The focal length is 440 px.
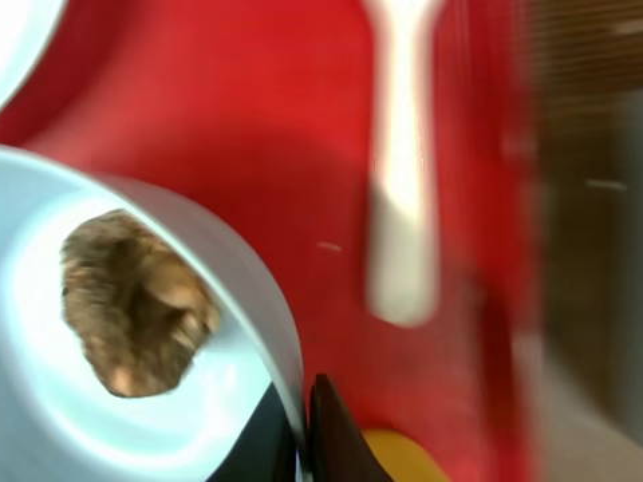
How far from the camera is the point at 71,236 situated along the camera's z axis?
0.116m

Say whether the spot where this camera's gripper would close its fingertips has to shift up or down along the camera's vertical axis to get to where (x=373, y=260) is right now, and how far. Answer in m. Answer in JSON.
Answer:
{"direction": "up", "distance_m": 0.027}

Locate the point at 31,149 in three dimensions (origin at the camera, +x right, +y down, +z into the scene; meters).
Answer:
(-0.093, -0.029, 0.135)

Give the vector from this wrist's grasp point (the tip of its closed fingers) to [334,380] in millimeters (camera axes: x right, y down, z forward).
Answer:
(9, 22, 79)

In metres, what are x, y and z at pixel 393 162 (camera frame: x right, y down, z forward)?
(0.025, -0.027, 0.151)

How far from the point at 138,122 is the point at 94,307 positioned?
0.198 ft

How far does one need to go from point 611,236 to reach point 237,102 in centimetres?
15.7

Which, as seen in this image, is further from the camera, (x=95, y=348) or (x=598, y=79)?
(x=598, y=79)

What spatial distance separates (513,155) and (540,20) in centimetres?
4.7

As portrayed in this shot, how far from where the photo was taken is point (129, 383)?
0.117m

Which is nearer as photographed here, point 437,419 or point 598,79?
point 598,79

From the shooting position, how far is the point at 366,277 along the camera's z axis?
16.4 centimetres

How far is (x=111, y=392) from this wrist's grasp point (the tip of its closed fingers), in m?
0.060

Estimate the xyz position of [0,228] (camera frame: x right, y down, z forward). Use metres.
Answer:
(-0.091, -0.004, 0.118)

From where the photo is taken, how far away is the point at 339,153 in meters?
0.151

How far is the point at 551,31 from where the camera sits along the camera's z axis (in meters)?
0.156

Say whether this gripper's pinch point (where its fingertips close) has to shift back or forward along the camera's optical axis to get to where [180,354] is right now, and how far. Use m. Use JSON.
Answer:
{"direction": "forward", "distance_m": 0.028}

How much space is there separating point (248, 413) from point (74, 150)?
0.328ft

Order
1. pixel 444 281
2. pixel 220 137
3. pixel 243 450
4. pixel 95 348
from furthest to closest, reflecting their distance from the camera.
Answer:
pixel 444 281
pixel 220 137
pixel 95 348
pixel 243 450

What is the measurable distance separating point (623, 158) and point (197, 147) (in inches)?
6.37

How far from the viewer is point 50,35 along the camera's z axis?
125mm

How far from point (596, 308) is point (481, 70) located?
0.114 m

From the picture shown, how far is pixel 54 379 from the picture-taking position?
0.136 m

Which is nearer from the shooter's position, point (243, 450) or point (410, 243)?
point (243, 450)

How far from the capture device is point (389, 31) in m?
0.141

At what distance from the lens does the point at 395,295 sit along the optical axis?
163mm

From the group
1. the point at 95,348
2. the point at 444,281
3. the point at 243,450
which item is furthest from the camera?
the point at 444,281
